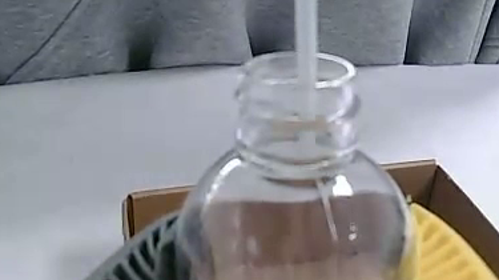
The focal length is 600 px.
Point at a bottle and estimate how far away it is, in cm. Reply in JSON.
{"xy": [292, 240], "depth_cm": 9.9}
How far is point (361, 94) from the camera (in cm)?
47.7
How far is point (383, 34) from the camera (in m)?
0.482
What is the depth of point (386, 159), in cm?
40.1
